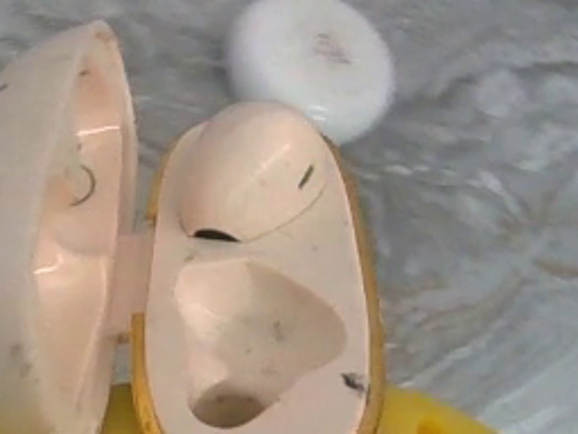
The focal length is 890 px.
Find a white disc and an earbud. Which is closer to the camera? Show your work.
White disc: at (305, 50), depth ≈ 25.4 cm
Earbud: at (260, 163), depth ≈ 8.4 cm
Compare the depths: 8.4 < 25.4
Closer to the camera: earbud
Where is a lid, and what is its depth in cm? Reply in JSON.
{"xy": [30, 213], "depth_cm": 7.0}
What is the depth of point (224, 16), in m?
0.276
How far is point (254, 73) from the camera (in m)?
0.250
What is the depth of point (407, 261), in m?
0.249
